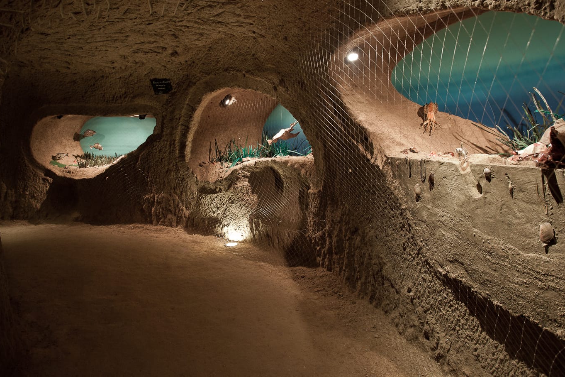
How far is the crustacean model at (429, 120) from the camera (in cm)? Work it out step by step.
Endpoints: (431, 101), (429, 135)
Physical span ~ 29.5 cm
Apparent span = sqrt((431 - 429)**2 + (135 - 101)**2) = 34 px
Focal length ~ 350 px
Distance from the camera = focal length * physical span / apparent span = 350 * 29.5 / 34 = 303.7 cm
